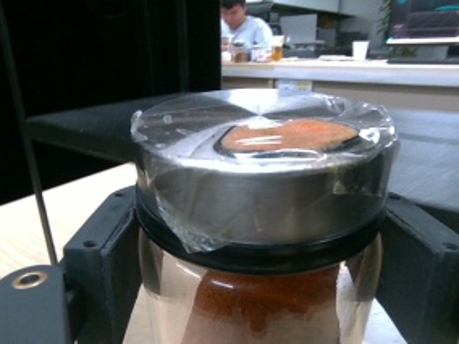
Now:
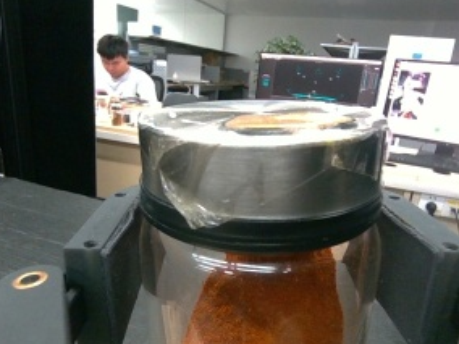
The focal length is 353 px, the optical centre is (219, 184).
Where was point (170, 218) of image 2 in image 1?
on the gripper
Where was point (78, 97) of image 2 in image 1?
[203, 24]
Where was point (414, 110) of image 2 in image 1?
out of view
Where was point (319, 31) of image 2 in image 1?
out of view
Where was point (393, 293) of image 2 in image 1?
on the gripper
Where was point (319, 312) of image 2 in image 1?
moved
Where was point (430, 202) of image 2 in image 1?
out of view
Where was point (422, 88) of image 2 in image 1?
out of view
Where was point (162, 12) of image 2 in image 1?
out of view
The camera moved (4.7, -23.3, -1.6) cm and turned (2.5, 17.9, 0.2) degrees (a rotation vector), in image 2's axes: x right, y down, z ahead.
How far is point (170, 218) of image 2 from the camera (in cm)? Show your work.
Same point in image 1: it moves with the camera, so can't triangulate
Depth by eye ≈ 7.1 cm
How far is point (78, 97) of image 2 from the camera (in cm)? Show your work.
Same point in image 1: (203, 24)
Lens distortion: small
Corrected for the turn = (203, 24) rotated by (-2.5, -17.9, -0.2) degrees = (88, 33)
Shift in y = 33 - 97 = -64 px
Pixels from centre = 33 - 184 = -151 px
Depth = (focal length * move down - pixels from centre * move ahead) / shift = (353 * (-23.3) - (-151) * (-1.6)) / (-64) = (-8224.9 - 241.6) / (-64) = -8466.5 / (-64) = 132.3 cm
